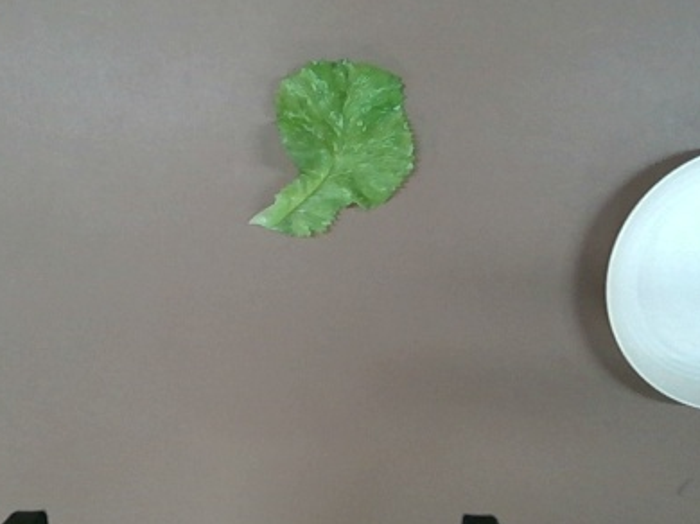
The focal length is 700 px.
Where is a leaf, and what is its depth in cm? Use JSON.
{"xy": [347, 131], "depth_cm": 58.6}
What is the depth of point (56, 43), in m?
0.595
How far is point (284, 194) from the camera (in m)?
0.602
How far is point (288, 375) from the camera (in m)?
0.637
